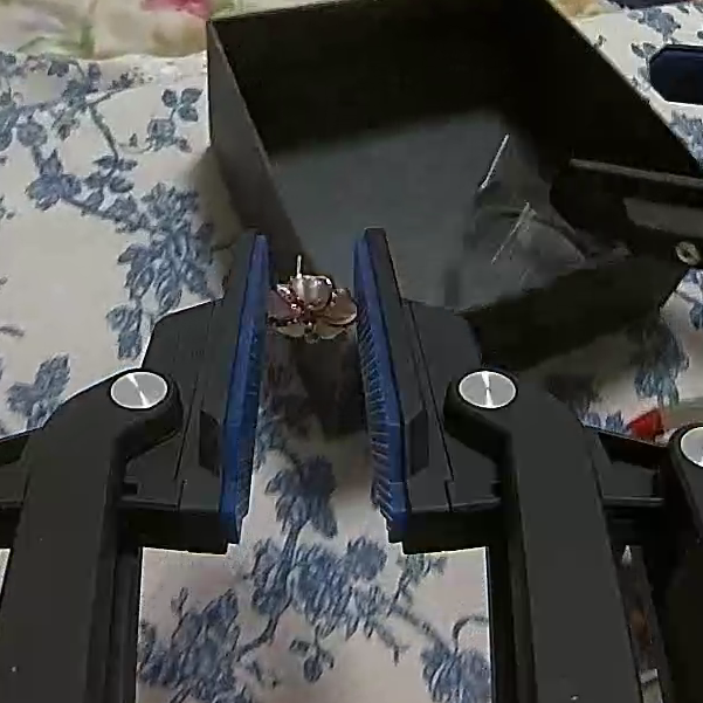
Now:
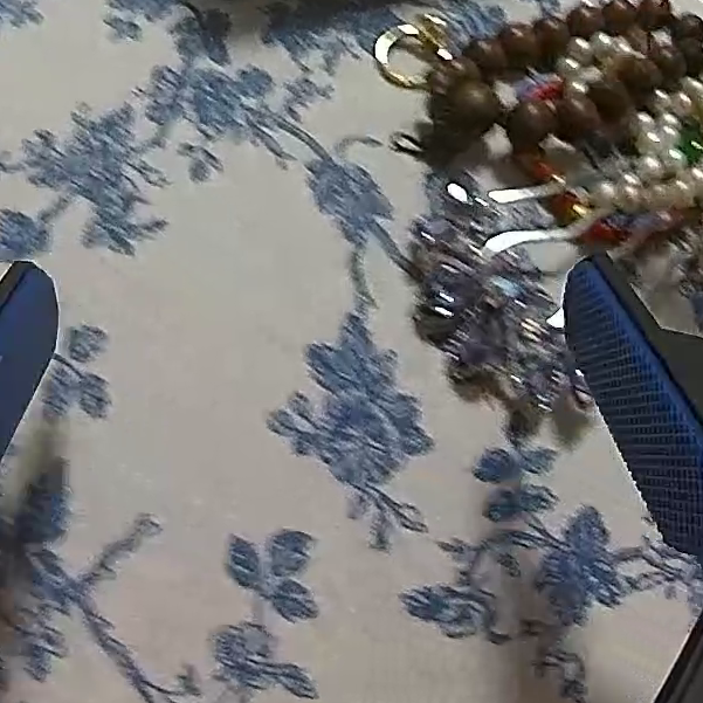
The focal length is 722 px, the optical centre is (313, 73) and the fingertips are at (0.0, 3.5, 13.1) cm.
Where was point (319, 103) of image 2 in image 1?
[431, 577]
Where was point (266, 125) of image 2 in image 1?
[379, 613]
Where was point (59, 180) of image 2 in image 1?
[169, 680]
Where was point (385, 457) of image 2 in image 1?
out of view
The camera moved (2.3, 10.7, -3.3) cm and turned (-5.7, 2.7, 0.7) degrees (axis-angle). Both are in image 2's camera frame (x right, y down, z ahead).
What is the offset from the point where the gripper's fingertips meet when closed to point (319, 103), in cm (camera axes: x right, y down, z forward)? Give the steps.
In image 1: (431, 577)
Lens distortion: too large to triangulate
Estimated depth ~ 19.9 cm
Right of the camera = (x - centre x) * depth / focal length = (319 - 313) * 19.9 / 722 = 0.2 cm
Down from the camera = (y - centre y) * depth / focal length = (103 - 73) * 19.9 / 722 = 0.8 cm
From the fingertips = (right, down, depth) - fingertips = (0.2, 0.8, 19.9) - (0.0, 3.5, 13.1) = (0.2, -2.7, 6.8) cm
Between the fingers? no
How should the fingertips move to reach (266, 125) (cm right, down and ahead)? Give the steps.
In image 1: (379, 613)
Lens distortion: too large to triangulate
Estimated depth ~ 19.1 cm
Right of the camera = (x - centre x) * depth / focal length = (266 - 313) * 19.1 / 722 = -1.2 cm
Down from the camera = (y - centre y) * depth / focal length = (125 - 73) * 19.1 / 722 = 1.4 cm
From the fingertips = (right, down, depth) - fingertips = (-1.2, 1.4, 19.1) - (0.0, 3.5, 13.1) = (-1.2, -2.1, 6.0) cm
Between the fingers? no
